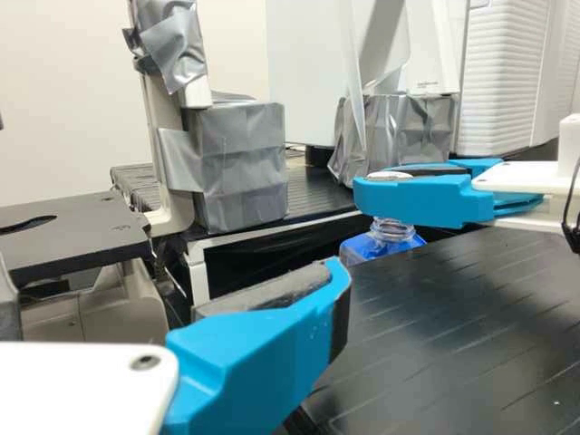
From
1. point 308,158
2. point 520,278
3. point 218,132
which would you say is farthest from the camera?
point 308,158

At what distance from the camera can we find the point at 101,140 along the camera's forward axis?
948 millimetres

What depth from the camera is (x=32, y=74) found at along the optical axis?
33.97 inches

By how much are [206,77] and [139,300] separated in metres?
0.190

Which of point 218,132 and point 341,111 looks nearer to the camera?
point 218,132

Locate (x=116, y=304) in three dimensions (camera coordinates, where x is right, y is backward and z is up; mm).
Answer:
(-142, -326, -70)

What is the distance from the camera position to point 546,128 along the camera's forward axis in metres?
0.553

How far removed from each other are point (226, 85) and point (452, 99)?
2.443 ft

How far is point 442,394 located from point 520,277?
132 mm

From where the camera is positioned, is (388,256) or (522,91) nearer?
(388,256)

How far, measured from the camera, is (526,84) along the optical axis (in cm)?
48.3

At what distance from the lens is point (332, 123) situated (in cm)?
60.6

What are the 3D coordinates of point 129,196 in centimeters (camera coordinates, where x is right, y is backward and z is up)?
(-24.6, -60.9, 3.3)

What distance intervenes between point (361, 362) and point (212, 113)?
0.239 m

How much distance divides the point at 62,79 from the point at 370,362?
96.4cm

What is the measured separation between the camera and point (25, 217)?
35.7 cm

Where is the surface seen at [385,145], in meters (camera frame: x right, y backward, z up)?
(0.103, -0.428, 0.078)

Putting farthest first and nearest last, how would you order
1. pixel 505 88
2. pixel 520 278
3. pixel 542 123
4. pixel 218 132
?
pixel 542 123, pixel 505 88, pixel 218 132, pixel 520 278

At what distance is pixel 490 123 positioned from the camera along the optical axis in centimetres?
45.8

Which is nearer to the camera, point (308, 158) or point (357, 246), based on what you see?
point (357, 246)

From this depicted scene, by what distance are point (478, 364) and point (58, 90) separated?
39.10 inches

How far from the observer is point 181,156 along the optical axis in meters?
0.338

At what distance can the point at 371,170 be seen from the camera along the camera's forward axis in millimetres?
453
